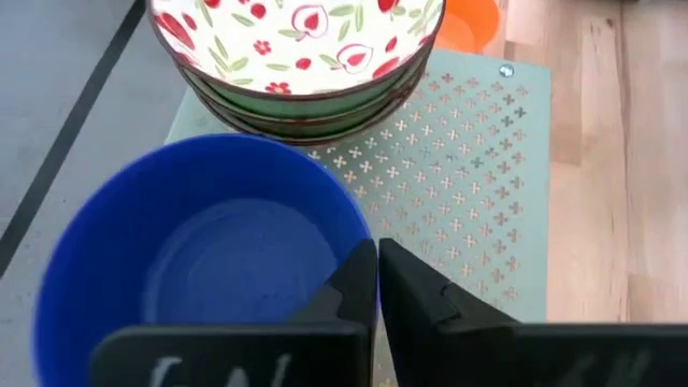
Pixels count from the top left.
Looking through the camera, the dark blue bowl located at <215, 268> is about 16.6 cm away.
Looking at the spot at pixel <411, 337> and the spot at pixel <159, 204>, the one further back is the spot at pixel <159, 204>.
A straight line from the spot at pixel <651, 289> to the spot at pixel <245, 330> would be 42.0 cm long.
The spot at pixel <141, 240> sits 15.2 cm from the camera.
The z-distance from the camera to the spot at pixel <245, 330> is 3.5 cm.
